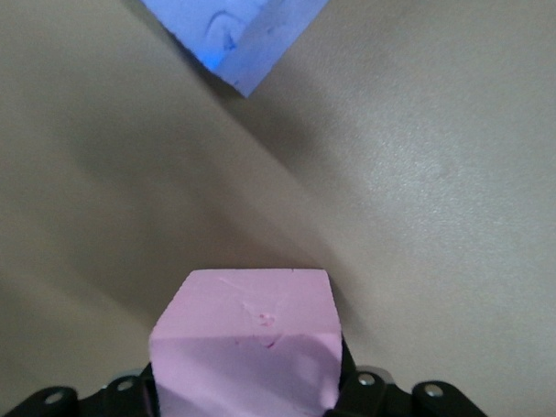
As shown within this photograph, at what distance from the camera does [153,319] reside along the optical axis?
0.18 metres

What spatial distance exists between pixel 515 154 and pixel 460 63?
0.04 meters

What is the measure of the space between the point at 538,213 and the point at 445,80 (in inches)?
2.78

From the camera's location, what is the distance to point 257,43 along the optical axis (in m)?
0.11

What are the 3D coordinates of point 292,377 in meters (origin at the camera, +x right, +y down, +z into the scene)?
(0.005, 0.053, 0.111)

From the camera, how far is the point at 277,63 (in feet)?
0.49

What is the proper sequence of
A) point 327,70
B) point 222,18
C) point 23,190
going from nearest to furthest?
1. point 222,18
2. point 327,70
3. point 23,190

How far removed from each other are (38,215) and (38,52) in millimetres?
75

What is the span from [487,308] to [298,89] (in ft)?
0.43

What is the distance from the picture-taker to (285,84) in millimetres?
151

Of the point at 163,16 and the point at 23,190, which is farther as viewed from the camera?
the point at 23,190

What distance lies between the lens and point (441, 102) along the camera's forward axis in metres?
0.15

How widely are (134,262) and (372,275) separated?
0.375ft

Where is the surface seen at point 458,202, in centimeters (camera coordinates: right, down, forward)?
(7.9, -0.3, 15.4)

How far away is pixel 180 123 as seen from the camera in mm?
158

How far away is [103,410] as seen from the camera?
0.325 ft

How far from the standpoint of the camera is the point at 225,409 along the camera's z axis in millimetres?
113

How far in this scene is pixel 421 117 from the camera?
0.15m

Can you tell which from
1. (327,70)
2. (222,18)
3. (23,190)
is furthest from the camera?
(23,190)

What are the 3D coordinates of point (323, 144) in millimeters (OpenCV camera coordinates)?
(20, -28, 155)

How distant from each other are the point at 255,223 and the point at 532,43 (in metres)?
0.14

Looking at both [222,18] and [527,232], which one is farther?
[527,232]

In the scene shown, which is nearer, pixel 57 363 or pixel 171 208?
pixel 171 208
